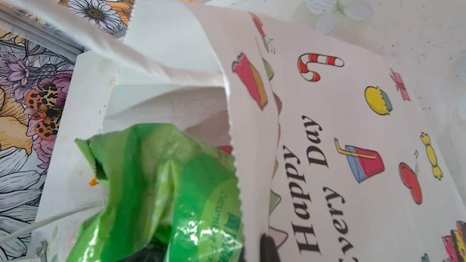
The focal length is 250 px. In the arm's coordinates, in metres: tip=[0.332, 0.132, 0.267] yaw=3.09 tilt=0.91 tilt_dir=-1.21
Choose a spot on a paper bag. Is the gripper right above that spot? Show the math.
Paper bag: pixel (347, 186)
Going straight down, the gripper lands at: (350, 218)
Gap right in the image ≈ 0.028 m
Gap up in the image ≈ 0.024 m
Image right, in the arm's axes = (cos(yaw), sin(yaw)) = (cos(3.09), sin(3.09)) = (-0.999, 0.052)
Image up, in the arm's axes = (-sin(yaw), cos(yaw)) = (-0.052, -0.999)
Move = gap right × image right + gap up × image up = 0.028 × (-0.999, 0.052) + 0.024 × (-0.052, -0.999) = (-0.029, -0.023) m
Target = tip + move = (0.332, 0.132) + (-0.029, -0.023) = (0.303, 0.109) m
Distance to move = √((-0.029)² + (-0.023)²) = 0.037 m
Lined up (within 0.02 m)? 0.037 ≥ 0.02, so no
